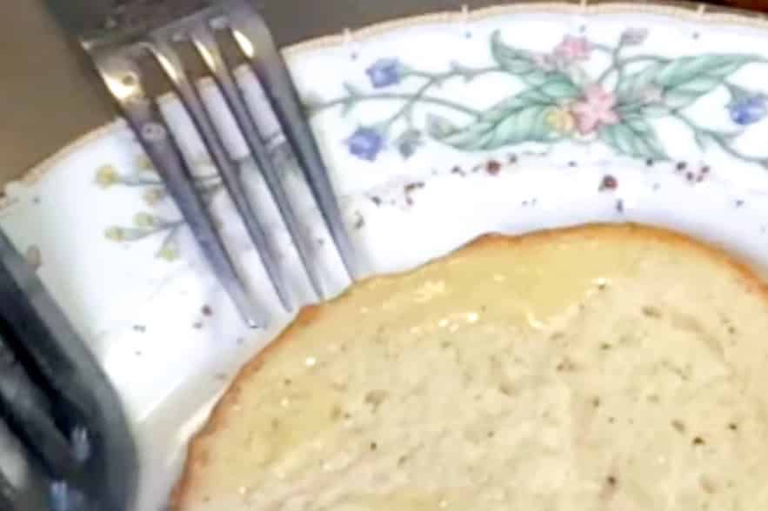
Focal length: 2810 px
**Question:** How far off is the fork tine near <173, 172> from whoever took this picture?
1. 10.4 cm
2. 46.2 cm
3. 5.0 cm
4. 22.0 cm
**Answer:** 2.

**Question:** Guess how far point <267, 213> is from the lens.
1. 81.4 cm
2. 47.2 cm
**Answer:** 2.

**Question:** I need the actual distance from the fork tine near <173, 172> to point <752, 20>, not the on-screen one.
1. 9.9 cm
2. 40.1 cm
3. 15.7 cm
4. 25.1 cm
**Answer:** 1.

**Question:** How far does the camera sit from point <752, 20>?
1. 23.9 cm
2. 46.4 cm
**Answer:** 2.

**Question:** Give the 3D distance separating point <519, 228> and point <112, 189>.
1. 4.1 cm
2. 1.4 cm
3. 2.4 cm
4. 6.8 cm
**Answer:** 4.

